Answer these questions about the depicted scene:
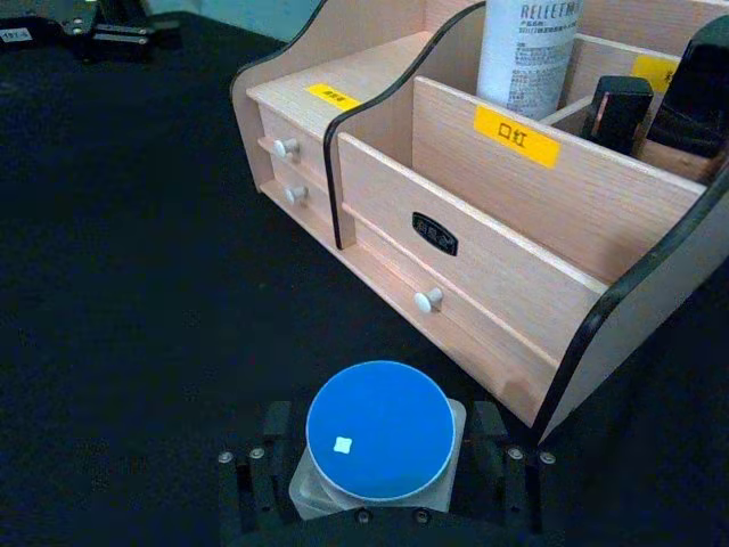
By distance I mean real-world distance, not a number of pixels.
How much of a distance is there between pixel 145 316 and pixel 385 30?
28.2 centimetres

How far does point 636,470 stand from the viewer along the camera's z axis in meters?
0.197

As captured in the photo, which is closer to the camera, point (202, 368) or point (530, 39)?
point (530, 39)

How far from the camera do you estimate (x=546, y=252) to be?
16.7 cm

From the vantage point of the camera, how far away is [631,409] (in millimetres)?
216

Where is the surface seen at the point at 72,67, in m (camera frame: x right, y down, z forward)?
(-0.399, -0.284, 0.612)

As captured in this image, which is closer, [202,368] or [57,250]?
[202,368]

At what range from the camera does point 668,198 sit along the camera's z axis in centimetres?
17.3

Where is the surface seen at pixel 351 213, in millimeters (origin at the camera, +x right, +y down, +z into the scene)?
(-6, -36, 271)

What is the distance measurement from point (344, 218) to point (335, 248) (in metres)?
0.030

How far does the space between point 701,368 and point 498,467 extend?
161 mm

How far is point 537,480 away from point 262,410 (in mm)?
147

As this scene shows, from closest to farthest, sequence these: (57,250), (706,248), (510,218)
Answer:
(706,248) → (510,218) → (57,250)

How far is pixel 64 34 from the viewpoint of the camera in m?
0.313

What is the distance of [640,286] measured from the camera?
0.150 meters

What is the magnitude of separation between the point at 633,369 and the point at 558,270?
4.29 inches

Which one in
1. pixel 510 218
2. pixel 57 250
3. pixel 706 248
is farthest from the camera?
pixel 57 250

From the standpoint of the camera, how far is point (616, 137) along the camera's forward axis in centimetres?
20.1

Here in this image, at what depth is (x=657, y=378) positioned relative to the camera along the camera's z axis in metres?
0.225

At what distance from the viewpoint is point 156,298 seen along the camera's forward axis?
294 mm

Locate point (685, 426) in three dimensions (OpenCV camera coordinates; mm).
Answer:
(151, 72, 208)

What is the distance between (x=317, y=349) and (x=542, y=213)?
0.142 metres
